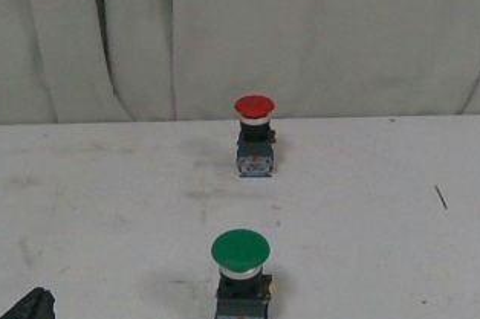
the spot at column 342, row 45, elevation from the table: 9.6 centimeters.
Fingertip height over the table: 26.1 centimeters.
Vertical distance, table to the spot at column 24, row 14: 14.1 centimeters.
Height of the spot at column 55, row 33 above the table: 12.2 centimeters.
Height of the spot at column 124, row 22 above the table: 13.0 centimeters.
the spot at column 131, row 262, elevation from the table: 0.0 centimeters.
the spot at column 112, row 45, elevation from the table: 10.4 centimeters.
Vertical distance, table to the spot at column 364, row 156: 0.0 centimeters.
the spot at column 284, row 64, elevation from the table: 7.5 centimeters.
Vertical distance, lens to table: 33.2 centimeters.
